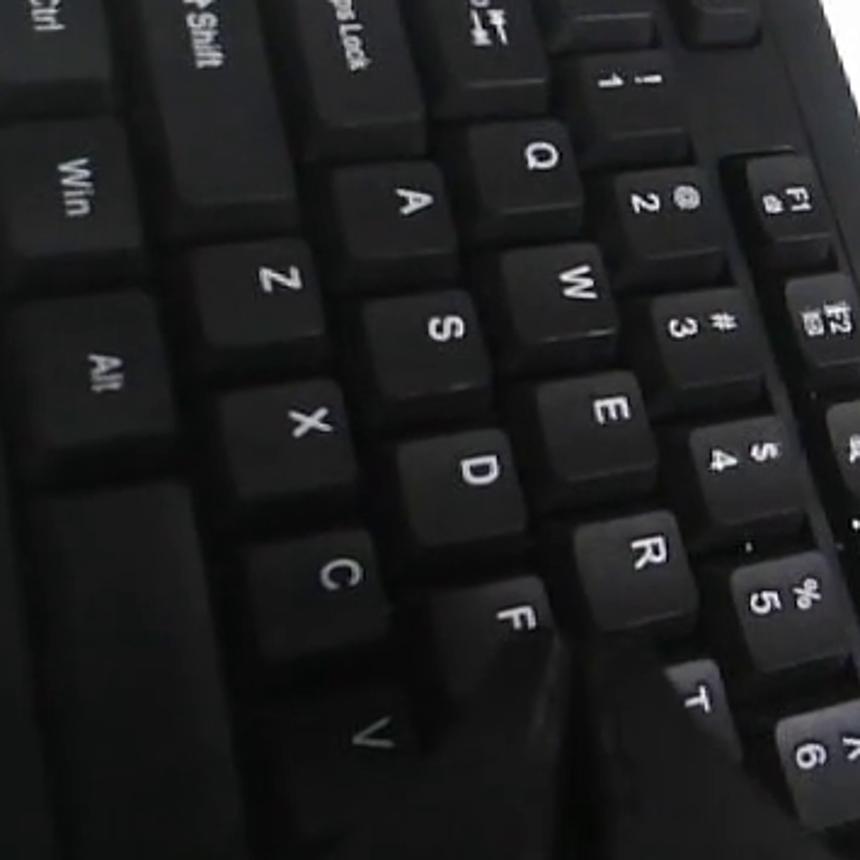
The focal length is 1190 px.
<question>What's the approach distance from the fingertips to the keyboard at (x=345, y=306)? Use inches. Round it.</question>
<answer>2</answer>
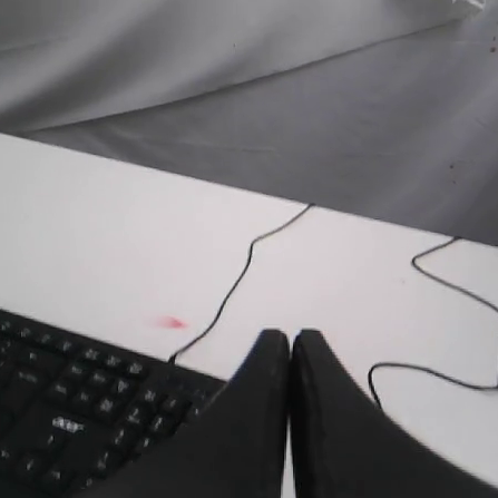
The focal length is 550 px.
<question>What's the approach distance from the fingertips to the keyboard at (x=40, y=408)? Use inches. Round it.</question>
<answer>9</answer>
